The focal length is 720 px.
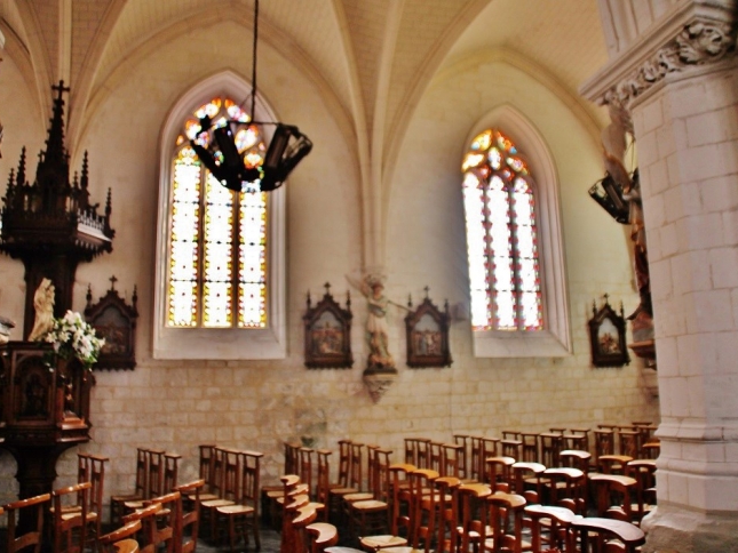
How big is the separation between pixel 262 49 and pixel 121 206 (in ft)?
12.5

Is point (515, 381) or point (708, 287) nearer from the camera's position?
point (708, 287)

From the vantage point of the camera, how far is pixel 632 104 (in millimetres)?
5518

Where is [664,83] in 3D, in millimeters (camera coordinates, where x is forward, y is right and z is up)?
(5180, 2131, 1392)

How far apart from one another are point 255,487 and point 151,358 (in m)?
4.12

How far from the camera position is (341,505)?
9160 mm

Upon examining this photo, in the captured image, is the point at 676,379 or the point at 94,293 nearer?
the point at 676,379

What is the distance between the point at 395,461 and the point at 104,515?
448 cm

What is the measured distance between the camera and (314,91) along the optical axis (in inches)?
508

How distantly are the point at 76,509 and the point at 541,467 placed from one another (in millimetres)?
5194

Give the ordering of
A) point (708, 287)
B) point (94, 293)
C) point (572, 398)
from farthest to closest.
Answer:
1. point (572, 398)
2. point (94, 293)
3. point (708, 287)

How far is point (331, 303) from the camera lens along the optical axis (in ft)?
39.1

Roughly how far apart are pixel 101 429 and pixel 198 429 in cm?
138

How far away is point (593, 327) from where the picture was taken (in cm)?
1347

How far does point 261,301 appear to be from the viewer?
475 inches

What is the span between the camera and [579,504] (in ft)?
19.6

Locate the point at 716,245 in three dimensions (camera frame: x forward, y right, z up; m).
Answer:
(4.87, 2.37, 0.21)

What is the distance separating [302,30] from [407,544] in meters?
9.47

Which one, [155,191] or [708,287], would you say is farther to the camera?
[155,191]

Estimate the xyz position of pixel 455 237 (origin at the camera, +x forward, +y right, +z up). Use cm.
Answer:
(1315, 158, 72)

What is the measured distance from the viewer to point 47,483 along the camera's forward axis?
8.36 meters

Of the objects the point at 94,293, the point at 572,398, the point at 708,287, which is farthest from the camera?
the point at 572,398

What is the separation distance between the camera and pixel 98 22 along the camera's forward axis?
11120 mm
